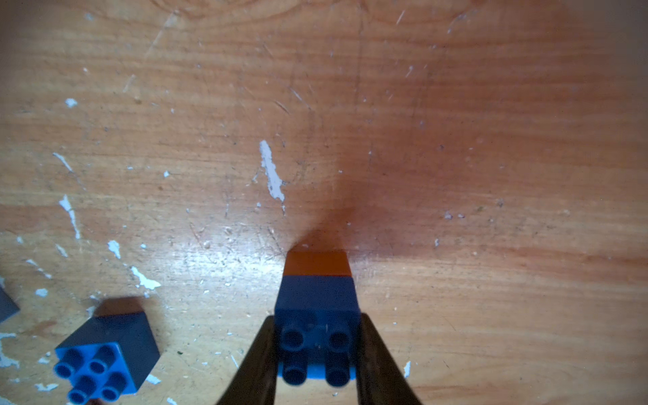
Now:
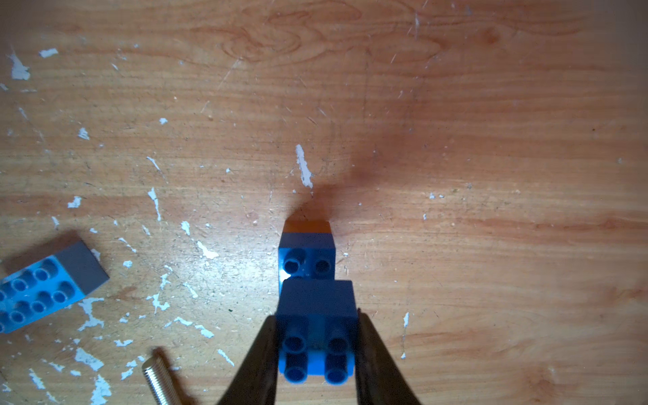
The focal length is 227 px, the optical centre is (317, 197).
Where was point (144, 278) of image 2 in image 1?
[66, 311]
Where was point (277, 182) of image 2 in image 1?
[235, 192]
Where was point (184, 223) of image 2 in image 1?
[112, 242]
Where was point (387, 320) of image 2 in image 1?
hidden
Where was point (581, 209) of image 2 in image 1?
out of view
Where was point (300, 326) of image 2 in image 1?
on the gripper
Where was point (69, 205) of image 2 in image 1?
out of view
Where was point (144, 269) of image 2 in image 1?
[64, 299]
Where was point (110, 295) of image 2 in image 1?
[23, 331]
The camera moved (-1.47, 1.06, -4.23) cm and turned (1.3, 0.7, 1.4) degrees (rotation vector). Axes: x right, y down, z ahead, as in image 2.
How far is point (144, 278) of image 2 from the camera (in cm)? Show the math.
Match in image 1: (66, 311)
Lens distortion: small, but non-square pixels can throw off triangulation
Depth ~ 16.6 cm
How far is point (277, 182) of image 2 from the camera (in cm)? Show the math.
Match in image 1: (235, 192)
Lens distortion: small
Without the rotation = (235, 192) rotated by (-1.3, -0.7, -1.4) degrees = (232, 199)
Shift in x = 232 - 277 = -45 px
Pixels from centre = 232 - 317 = -85 px
Depth = (focal length * move right - pixels from centre * move ahead) / shift = (227 * (-1.47) - (-85) * (-4.23)) / (-45) = (-333.69 - 359.55) / (-45) = -693.24 / (-45) = 15.4 cm
